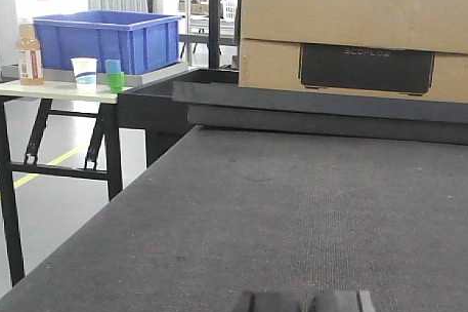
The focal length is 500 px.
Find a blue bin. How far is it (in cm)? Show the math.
Pixel: (141, 39)
Edge pixels: (37, 37), (177, 46)
Apparent span = sqrt((177 - 37)^2 + (46 - 37)^2) = 140 px
Actual span: about 43.0 cm
Depth = focal length * actual span / apparent span = 500 * 43.0 / 140 = 153.6 cm
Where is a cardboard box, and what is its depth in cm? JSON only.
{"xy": [312, 34], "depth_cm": 89.2}
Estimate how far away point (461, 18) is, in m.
0.88
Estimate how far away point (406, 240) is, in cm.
53.1
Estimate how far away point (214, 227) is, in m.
0.54
